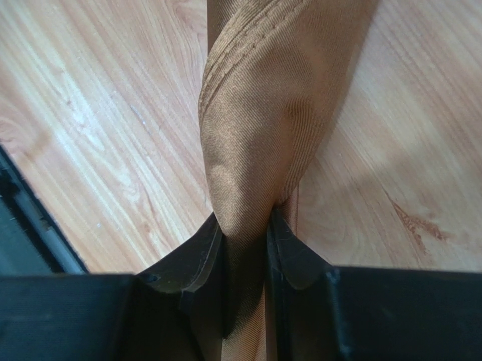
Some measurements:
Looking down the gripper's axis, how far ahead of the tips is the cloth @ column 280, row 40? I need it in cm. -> Roughly 1.2 centimeters
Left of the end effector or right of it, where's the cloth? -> Right
